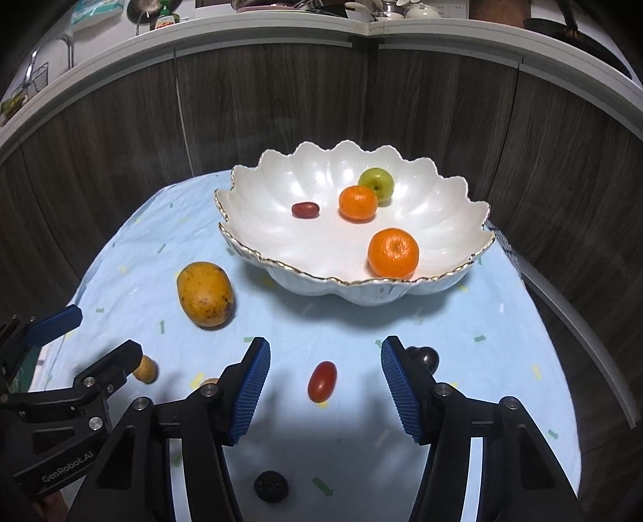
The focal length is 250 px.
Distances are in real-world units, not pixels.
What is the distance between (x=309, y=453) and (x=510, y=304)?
229mm

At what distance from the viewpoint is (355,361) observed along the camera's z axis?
0.17 m

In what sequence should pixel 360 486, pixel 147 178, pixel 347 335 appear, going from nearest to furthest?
pixel 360 486 < pixel 347 335 < pixel 147 178

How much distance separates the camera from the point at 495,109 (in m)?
0.26

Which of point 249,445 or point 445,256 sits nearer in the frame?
point 249,445

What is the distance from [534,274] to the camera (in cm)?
31.7

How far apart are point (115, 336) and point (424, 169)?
0.41m

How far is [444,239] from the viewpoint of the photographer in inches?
9.82

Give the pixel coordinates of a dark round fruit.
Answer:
(427, 357)

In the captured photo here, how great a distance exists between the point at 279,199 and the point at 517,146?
0.38m

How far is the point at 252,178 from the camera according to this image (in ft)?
0.89

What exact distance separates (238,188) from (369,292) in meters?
0.19

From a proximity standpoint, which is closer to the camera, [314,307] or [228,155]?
[314,307]

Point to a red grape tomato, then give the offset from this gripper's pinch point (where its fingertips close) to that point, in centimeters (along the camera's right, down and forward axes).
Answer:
(322,382), offset (-0.3, 3.3, 2.1)

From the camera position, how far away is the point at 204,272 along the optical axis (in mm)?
190

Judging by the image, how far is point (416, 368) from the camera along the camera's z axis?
8.7 centimetres

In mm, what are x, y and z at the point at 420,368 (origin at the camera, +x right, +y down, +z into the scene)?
(37, 36, 87)

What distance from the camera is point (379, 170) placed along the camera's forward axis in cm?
29.1

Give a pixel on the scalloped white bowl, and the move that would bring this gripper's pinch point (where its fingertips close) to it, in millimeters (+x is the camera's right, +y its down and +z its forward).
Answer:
(257, 193), offset (-81, -135, 147)

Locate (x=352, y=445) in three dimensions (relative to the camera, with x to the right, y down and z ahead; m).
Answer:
(0.017, 0.107, 0.129)
